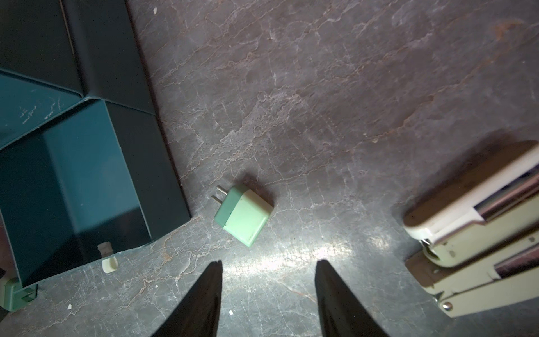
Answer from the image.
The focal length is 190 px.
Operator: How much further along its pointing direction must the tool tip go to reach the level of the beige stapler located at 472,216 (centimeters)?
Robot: Estimated 4.8 centimeters.
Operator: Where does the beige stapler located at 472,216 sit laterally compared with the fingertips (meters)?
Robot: 0.152 meters to the right, more or less.
